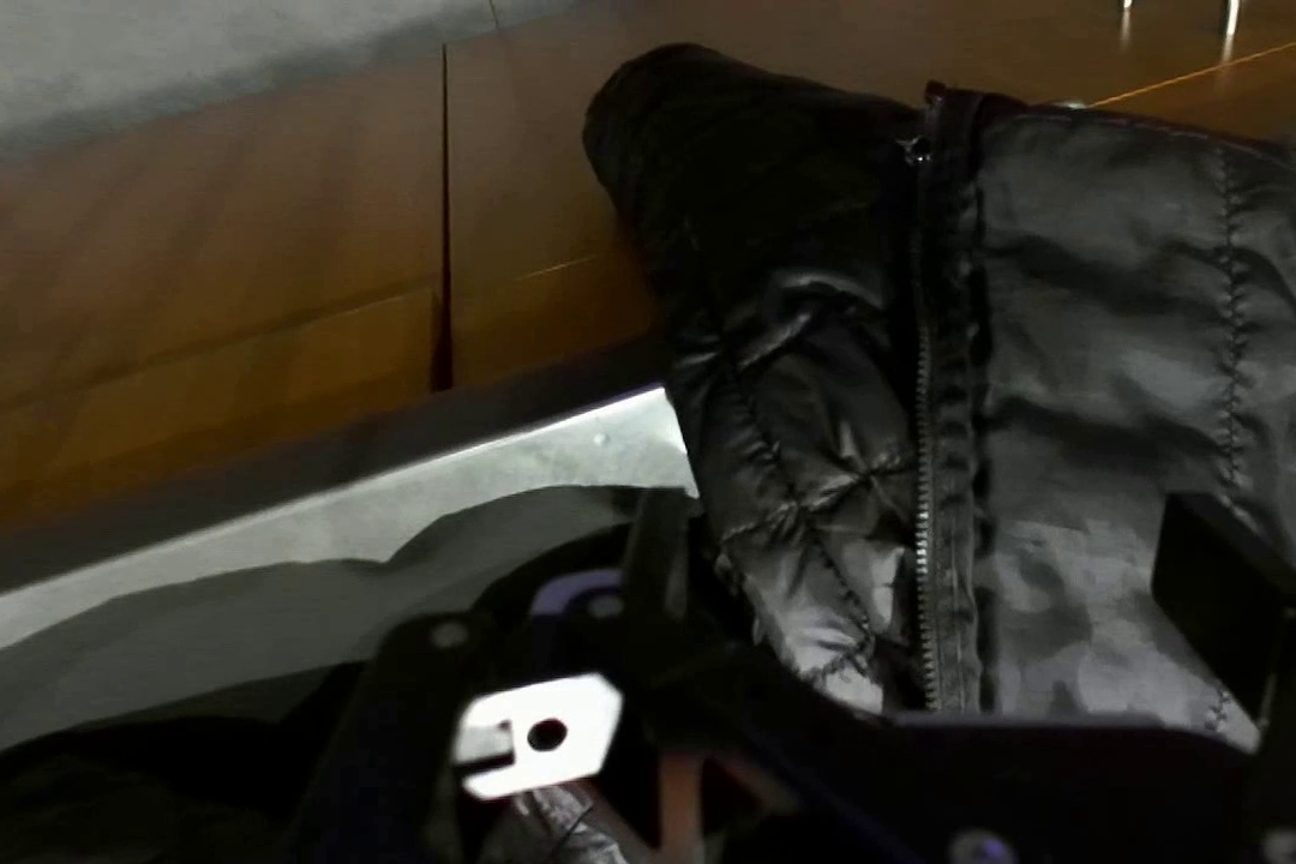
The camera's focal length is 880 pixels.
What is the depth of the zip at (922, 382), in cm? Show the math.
Actual size: about 19.4 cm
Edge pixels: (922, 683), (923, 112)
Apparent size = sqrt((923 - 922)^2 + (683 - 112)^2) = 571 px
Depth = focal length * actual size / apparent size = 880 * 19.4 / 571 = 29.9 cm
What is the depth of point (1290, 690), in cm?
9.3
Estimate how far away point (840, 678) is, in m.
0.251
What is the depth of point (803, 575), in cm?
24.6
